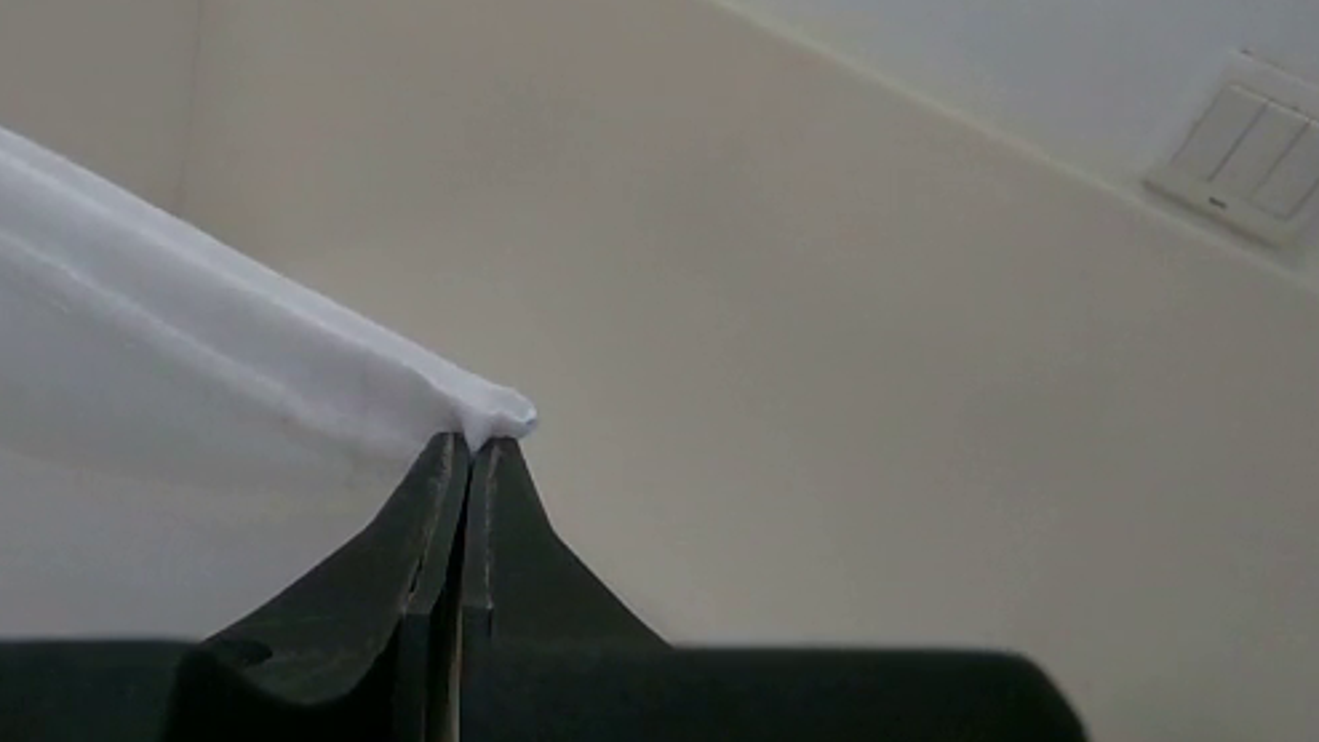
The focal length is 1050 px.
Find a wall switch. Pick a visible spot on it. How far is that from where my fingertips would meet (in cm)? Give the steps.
Where the fingertips would meet: pixel (476, 458), depth: about 14.9 cm
Wall switch: pixel (1256, 164), depth: about 57.9 cm
Ahead = object depth - fingertip depth = 57.9 - 14.9 = 43.0 cm
Right of the fingertips: about 41.9 cm
Down from the fingertips: about -10.8 cm
Straight-line distance = sqrt(ahead^2 + right^2 + down^2) = sqrt(43.0^2 + 41.9^2 + (-10.8)^2) = 61.0 cm
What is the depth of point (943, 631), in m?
0.766
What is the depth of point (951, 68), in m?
0.661
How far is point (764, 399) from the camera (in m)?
0.795
